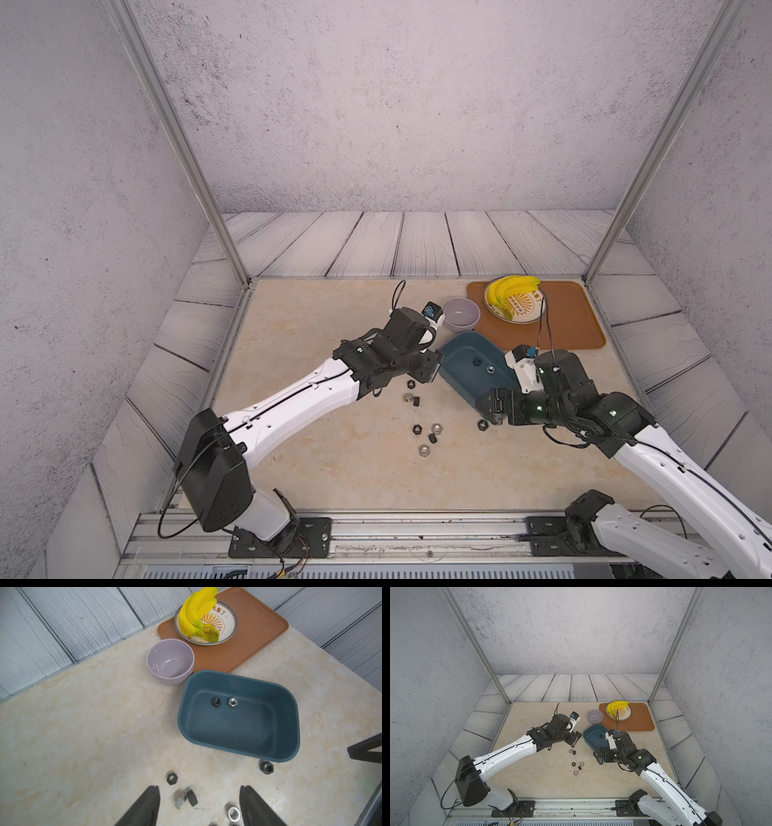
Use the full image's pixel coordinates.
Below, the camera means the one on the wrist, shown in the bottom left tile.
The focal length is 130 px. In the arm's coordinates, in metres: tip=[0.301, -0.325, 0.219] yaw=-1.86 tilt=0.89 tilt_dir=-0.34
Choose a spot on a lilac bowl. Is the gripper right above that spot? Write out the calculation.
Lilac bowl: pixel (170, 661)
Going straight down, the gripper lands at: (190, 781)
Error right in the image ~ -0.057 m
Error up in the image ~ 0.277 m
Image right, in the arm's axes = (cos(yaw), sin(yaw)) = (cos(-1.86), sin(-1.86)) = (-0.285, -0.958)
Image up, in the arm's axes = (-sin(yaw), cos(yaw)) = (0.958, -0.285)
Move = error right * image right + error up * image up = -0.057 * (-0.285, -0.958) + 0.277 * (0.958, -0.285) = (0.282, -0.024) m
Target = tip + move = (0.301, -0.325) + (0.282, -0.024) = (0.583, -0.349) m
Length of the move = sqrt(0.282**2 + (-0.024)**2) = 0.283 m
Lined up (within 0.02 m)? 0.283 >= 0.02, so no
